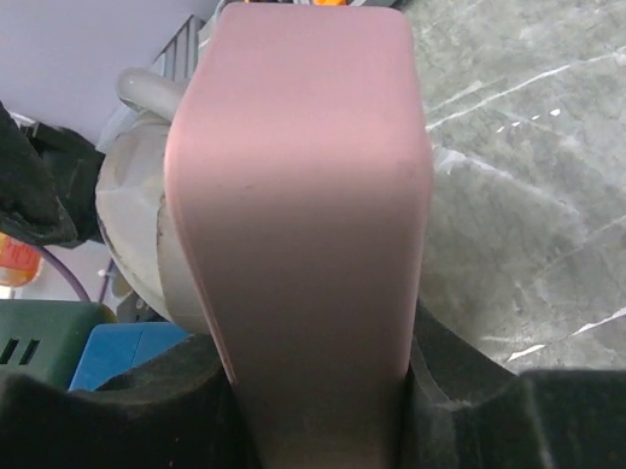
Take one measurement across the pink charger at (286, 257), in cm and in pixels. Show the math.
Actual span ≈ 2.6 cm
Endpoints: (187, 257), (420, 257)
Apparent span = 420 − 187 = 233 px
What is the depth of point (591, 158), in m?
0.232
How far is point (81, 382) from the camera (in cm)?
13.9
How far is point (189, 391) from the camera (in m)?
0.068
